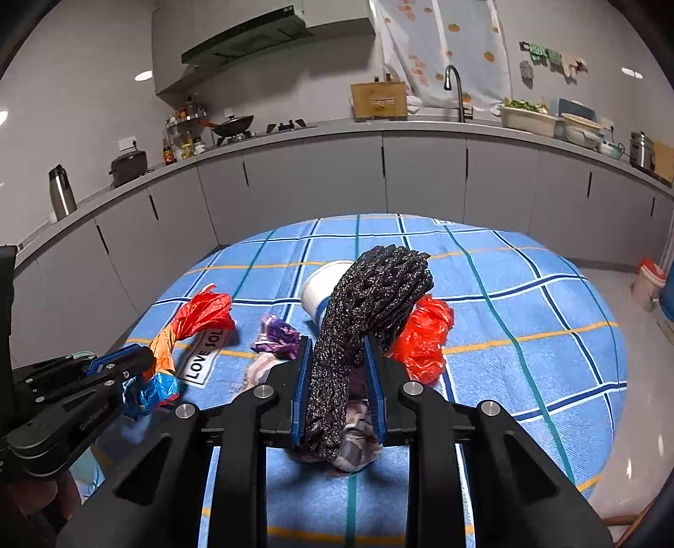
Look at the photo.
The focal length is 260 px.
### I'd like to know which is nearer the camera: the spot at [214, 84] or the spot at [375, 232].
The spot at [375, 232]

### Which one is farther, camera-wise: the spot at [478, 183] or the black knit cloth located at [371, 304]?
The spot at [478, 183]

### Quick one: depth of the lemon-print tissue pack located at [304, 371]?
There isn't a lemon-print tissue pack in this view.

